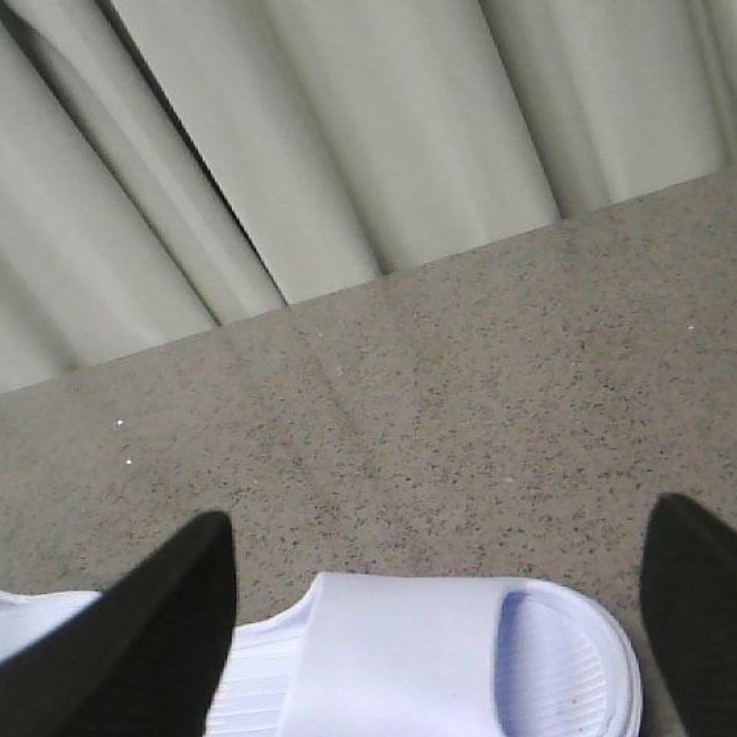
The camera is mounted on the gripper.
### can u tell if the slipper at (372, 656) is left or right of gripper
left

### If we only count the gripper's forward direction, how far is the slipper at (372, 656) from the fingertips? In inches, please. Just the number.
4.9

